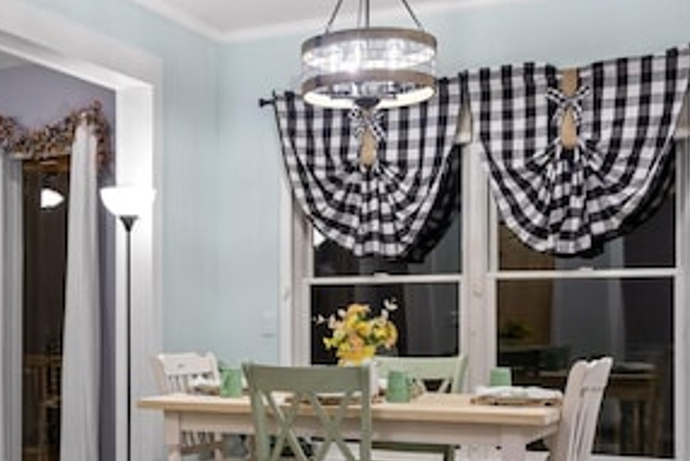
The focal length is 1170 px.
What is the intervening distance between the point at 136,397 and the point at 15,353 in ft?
4.77

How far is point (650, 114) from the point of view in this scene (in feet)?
17.1

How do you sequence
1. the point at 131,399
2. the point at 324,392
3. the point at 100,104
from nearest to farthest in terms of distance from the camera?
the point at 324,392 < the point at 131,399 < the point at 100,104

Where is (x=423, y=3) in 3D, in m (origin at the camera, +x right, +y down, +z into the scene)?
(0.35, -1.05, 5.67)

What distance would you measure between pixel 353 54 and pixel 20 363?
344 centimetres

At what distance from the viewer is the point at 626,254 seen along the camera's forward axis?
5.39 m

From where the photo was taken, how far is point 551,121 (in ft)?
17.7

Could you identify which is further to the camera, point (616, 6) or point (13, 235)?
point (13, 235)

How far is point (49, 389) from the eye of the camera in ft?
21.4

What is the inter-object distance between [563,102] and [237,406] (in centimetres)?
213

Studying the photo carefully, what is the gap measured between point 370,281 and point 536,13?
1.45m

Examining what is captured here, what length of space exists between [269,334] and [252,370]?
6.79ft

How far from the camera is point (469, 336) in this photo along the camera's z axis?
18.3 feet

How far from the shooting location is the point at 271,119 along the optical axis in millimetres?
5972

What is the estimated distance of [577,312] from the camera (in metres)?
5.47

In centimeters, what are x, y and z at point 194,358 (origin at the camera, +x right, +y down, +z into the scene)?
(-65, 55, 504)

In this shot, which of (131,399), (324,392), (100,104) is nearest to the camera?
(324,392)

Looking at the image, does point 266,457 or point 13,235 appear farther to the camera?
point 13,235

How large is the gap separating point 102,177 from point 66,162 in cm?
31

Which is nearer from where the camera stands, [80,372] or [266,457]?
[266,457]

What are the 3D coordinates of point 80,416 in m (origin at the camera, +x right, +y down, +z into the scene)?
(-1.40, 0.98, 6.07)

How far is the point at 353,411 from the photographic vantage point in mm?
3957

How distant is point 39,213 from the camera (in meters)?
6.57
